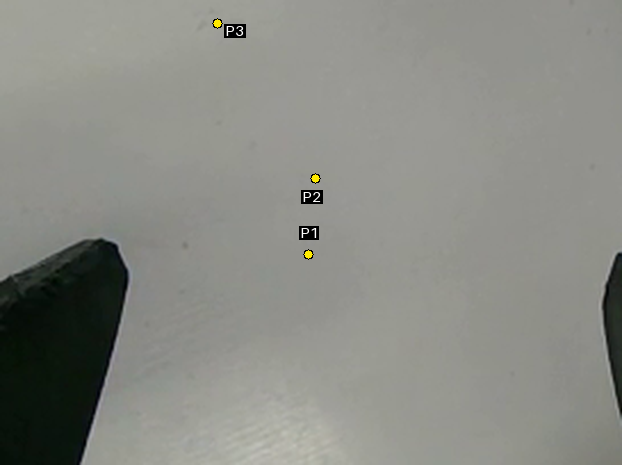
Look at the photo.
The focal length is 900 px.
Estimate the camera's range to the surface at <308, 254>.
48.3 cm, roughly.

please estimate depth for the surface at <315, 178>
It's about 48.6 cm away.

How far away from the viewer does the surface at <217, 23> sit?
Around 45.3 cm.

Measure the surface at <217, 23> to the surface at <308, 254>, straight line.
roughly 12.9 cm

